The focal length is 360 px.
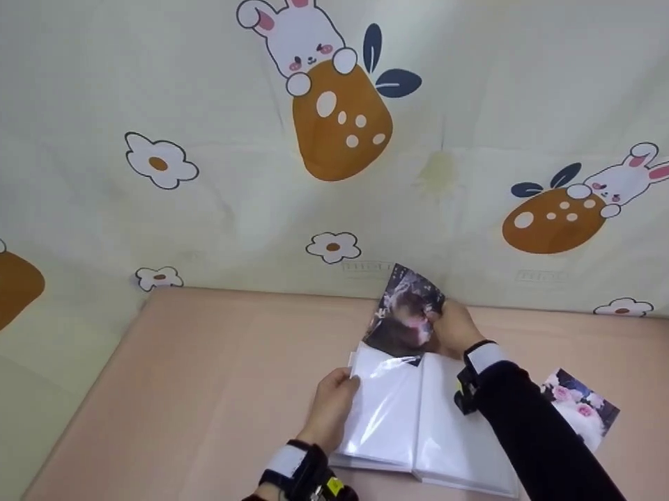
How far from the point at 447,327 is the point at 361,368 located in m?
0.146

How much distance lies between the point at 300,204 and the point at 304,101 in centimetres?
15.3

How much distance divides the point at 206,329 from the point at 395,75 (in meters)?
0.559

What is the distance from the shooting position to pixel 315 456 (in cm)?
43.0

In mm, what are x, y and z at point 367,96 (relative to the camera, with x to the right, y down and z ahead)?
(32, -148, 347)

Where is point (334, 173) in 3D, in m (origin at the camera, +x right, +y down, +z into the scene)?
(0.001, -0.088, 0.421)

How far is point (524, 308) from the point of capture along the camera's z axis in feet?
2.061

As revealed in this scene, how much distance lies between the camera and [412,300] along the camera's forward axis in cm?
60.2

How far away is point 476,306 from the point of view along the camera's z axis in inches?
25.05

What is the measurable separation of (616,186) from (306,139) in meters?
0.376

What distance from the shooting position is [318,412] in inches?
18.53

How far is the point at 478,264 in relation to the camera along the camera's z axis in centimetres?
56.0

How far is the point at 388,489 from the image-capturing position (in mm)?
492

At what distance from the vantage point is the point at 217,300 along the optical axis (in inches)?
29.21

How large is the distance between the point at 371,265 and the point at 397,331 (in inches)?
4.70

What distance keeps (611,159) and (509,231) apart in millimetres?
153

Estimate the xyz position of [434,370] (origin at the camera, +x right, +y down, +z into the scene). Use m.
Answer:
(0.155, 0.185, 0.547)

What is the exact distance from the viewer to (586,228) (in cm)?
46.4
